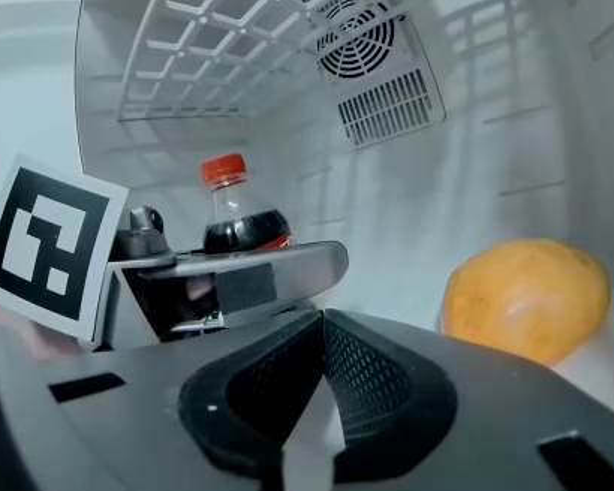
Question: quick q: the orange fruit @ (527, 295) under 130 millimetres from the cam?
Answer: yes

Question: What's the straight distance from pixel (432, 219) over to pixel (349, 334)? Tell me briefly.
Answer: About 162 millimetres apart.

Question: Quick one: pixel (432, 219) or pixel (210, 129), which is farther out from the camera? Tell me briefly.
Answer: Pixel (210, 129) is further away.

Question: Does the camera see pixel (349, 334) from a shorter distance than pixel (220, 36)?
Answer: yes

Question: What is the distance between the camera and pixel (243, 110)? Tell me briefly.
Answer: Maybe 261 millimetres.

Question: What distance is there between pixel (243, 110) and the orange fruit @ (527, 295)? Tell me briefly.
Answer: About 331 millimetres apart.

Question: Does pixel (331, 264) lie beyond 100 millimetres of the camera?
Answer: yes

